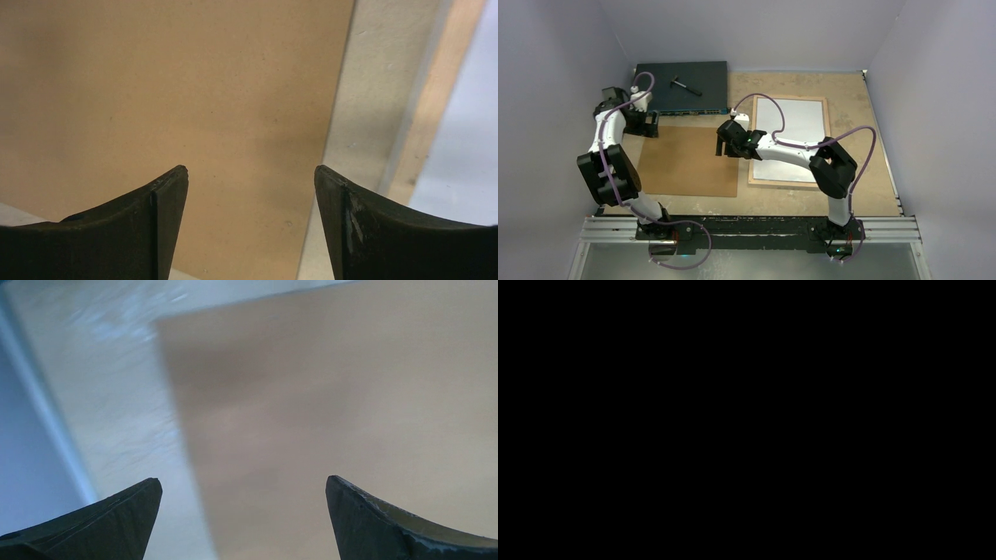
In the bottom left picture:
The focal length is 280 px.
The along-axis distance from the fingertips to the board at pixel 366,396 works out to 0.10 metres.
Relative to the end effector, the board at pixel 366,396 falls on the right.
